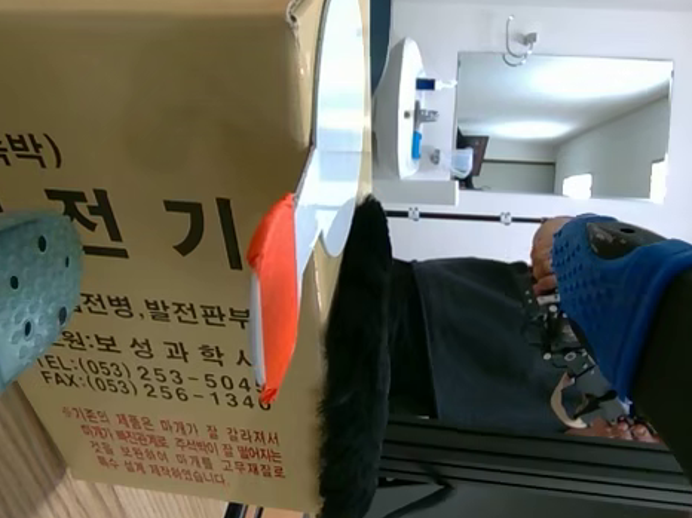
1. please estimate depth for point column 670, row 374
~8.3 cm.
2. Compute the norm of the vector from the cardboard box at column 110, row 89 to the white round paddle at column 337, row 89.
~4.8 cm.
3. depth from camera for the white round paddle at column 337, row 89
~13.0 cm.
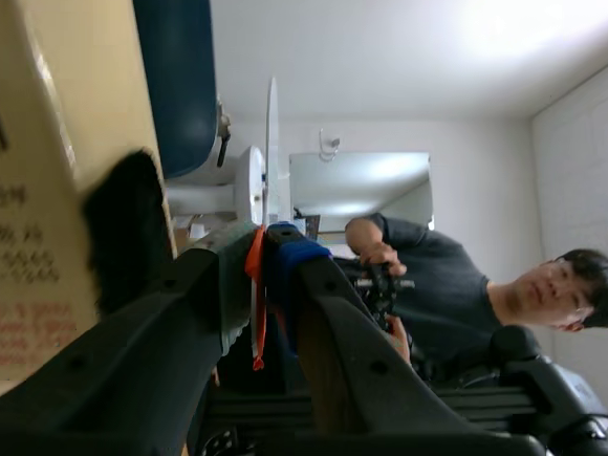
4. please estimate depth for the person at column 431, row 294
~106.2 cm.
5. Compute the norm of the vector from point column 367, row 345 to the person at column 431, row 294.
~105.3 cm.
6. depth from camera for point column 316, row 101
~245.2 cm.
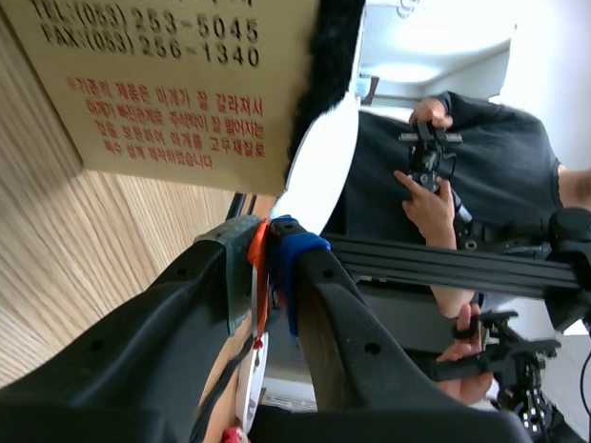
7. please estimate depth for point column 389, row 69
~271.1 cm.
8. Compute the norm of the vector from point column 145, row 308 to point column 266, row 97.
~8.2 cm.
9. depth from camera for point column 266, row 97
~12.5 cm.
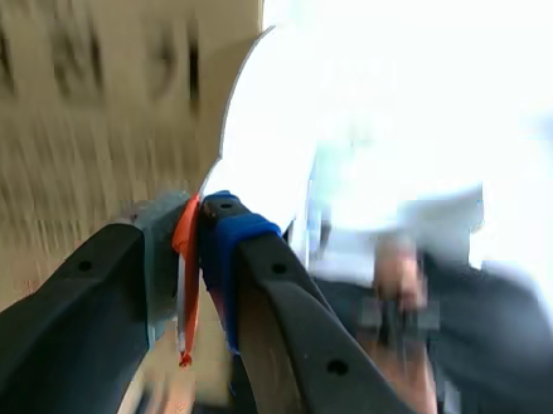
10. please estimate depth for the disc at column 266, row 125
~15.8 cm.
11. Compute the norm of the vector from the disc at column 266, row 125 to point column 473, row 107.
~264.3 cm.
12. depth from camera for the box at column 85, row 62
~13.6 cm.
